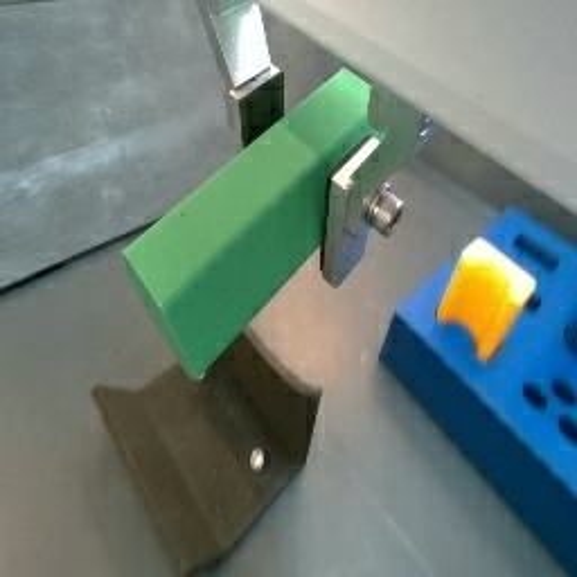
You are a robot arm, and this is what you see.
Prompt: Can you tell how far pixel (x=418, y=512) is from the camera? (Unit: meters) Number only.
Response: 0.257

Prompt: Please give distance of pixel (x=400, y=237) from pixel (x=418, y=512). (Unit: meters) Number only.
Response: 0.259

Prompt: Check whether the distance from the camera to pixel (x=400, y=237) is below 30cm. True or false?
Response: false

